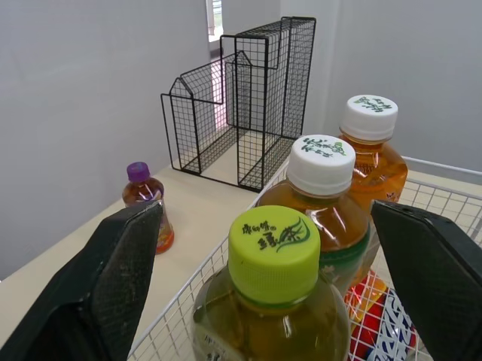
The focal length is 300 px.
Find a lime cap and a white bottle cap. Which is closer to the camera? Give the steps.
Lime cap: pixel (273, 241), depth ~ 8.9 cm
White bottle cap: pixel (321, 159), depth ~ 13.2 cm
Compare the depths: 8.9 < 13.2
Answer: lime cap
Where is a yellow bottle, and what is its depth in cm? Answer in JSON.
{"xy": [266, 308], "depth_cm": 9.0}
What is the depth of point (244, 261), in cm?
8.6
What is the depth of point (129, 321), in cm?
7.1
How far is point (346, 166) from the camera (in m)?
0.131
